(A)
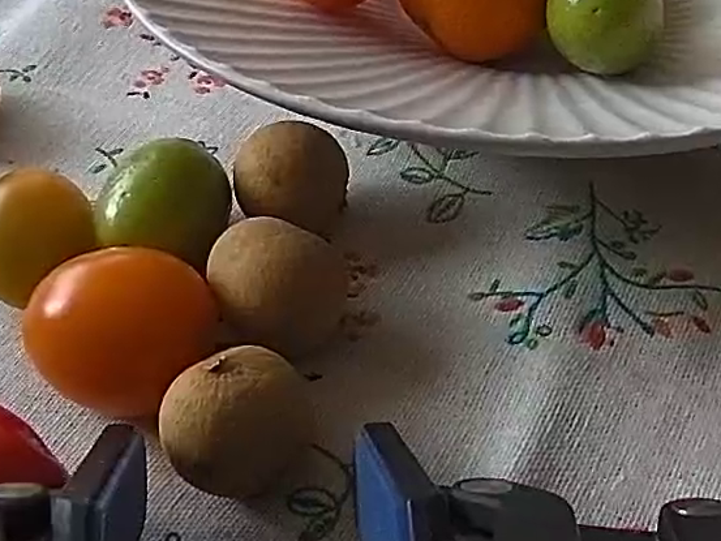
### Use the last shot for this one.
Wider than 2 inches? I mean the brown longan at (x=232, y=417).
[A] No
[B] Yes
A

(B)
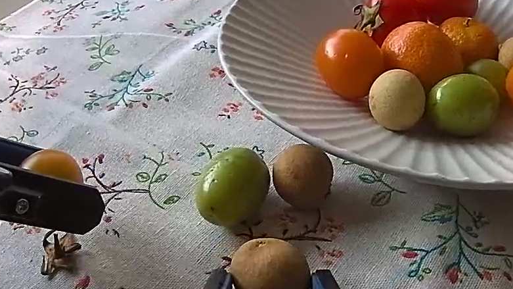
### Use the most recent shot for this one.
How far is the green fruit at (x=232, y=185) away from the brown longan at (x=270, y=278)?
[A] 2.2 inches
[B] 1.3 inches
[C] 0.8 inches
A

